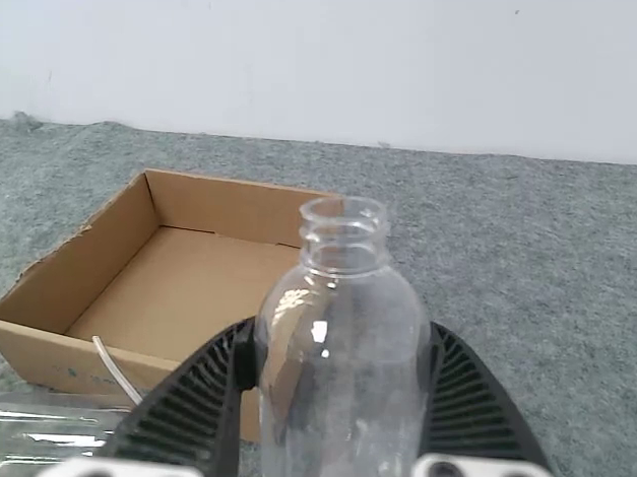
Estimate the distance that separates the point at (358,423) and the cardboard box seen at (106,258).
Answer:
About 0.257 m.
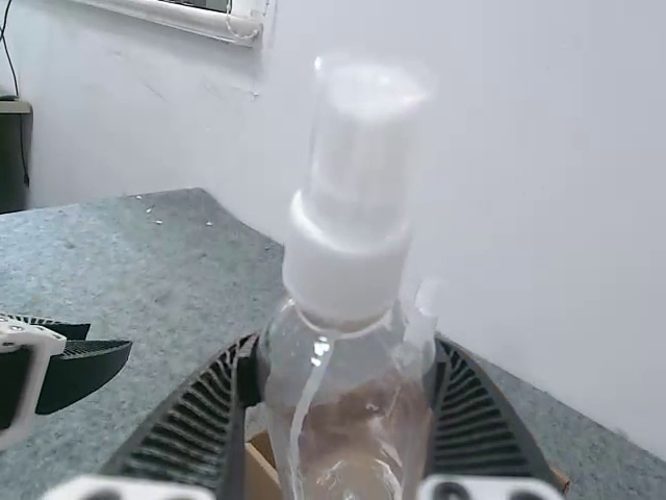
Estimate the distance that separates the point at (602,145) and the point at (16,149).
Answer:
About 1.234 m.
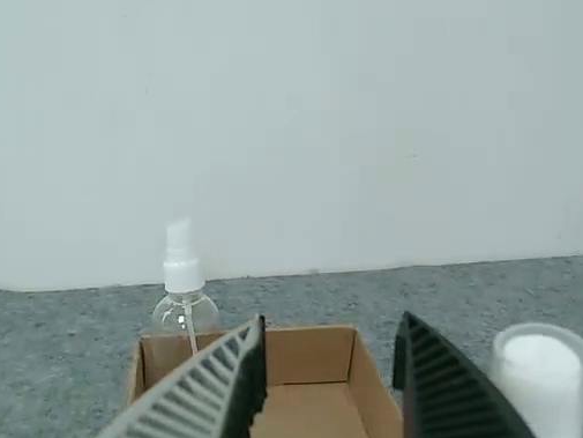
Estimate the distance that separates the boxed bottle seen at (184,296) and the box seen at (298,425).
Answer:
About 0.128 m.
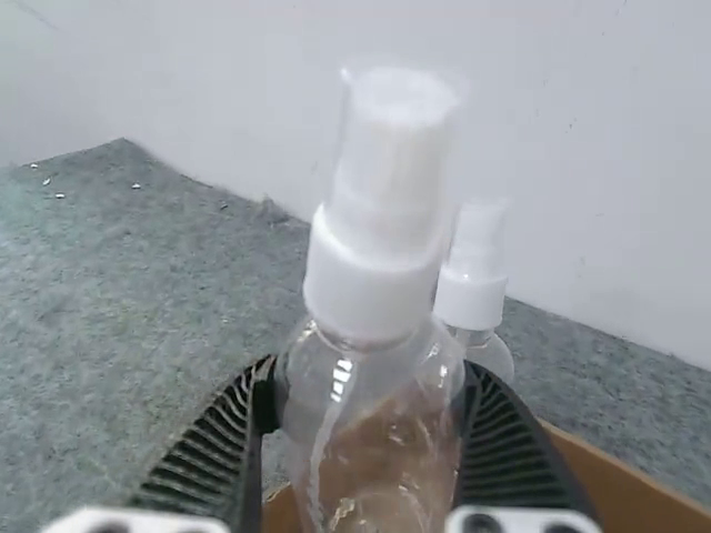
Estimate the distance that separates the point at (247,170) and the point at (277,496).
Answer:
About 0.351 m.
